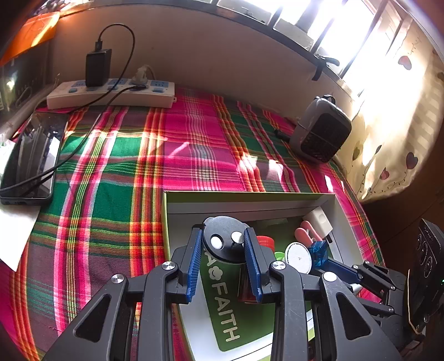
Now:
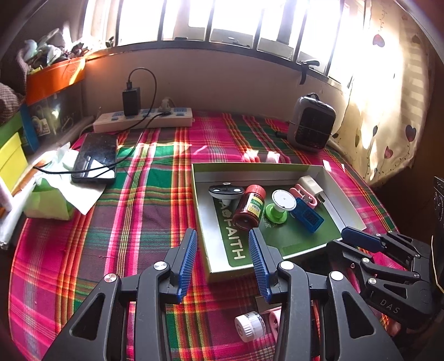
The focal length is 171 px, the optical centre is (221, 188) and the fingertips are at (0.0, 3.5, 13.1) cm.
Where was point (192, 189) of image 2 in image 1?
[162, 227]
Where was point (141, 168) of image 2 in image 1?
[88, 179]
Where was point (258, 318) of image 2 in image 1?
out of view
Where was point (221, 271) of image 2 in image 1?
out of view
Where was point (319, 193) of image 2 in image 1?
[329, 233]
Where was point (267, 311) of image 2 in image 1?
out of view
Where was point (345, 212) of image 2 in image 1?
[346, 251]
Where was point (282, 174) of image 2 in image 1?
[288, 204]
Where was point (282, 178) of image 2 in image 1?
[286, 208]
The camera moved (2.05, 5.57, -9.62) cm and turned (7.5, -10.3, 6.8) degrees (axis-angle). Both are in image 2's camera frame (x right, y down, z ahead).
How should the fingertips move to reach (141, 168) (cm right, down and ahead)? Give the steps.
Match in image 1: (88, 179)
Lens distortion: large, but it mostly cancels out here
With the camera's turn undone = (88, 179) rotated by (-7.5, 10.3, -6.8) degrees = (132, 214)
Disparity in y = 214 − 168 = 46 px
Pixels from centre = 214 − 188 = 26 px
Depth = (focal length × move down − pixels from centre × move ahead) / disparity = (171 × 5.57 − 26 × (-9.62)) / 46 = (952.47 − (-250.12)) / 46 = 1202.59 / 46 = 26.1 cm
Right of the camera ≈ -13.3 cm
Down from the camera ≈ -3.3 cm
From the fingertips = (right, down, depth) − fingertips = (-13.3, -3.3, 26.1) − (0.0, 3.5, 13.1) = (-13.3, -6.8, 13.0) cm
Between the fingers? no
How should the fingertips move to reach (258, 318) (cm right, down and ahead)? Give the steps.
Match in image 1: out of view, so can't triangulate
Depth ≈ 11.1 cm
Right of the camera ≈ 3.1 cm
Down from the camera ≈ 10.8 cm
From the fingertips = (right, down, depth) − fingertips = (3.1, 10.8, 11.1) − (0.0, 3.5, 13.1) = (3.1, 7.3, -2.0) cm
Between the fingers? no
